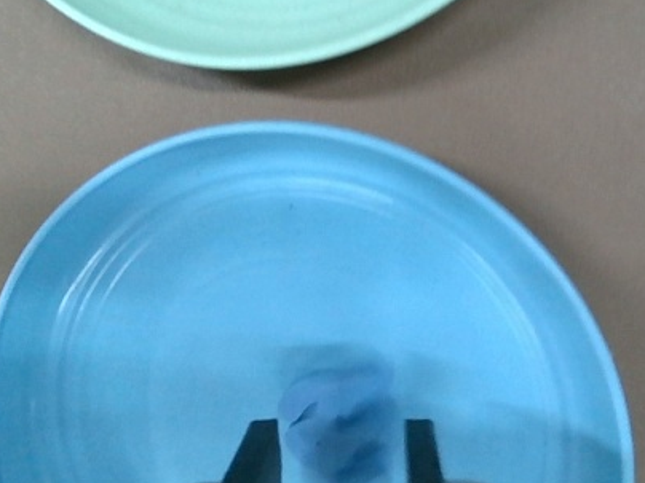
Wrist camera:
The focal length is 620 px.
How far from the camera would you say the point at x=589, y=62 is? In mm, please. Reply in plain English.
The distance between the lens and the point at x=589, y=62 is 172 mm.
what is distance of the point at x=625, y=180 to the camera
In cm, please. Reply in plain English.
The camera sees the point at x=625, y=180 at a depth of 17.3 cm.
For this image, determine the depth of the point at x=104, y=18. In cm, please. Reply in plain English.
Measured from the camera, the point at x=104, y=18 is 17.1 cm away.
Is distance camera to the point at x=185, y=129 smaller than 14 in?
Yes.
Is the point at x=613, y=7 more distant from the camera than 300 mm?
No.
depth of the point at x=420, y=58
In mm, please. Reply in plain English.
The camera is separated from the point at x=420, y=58 by 184 mm.
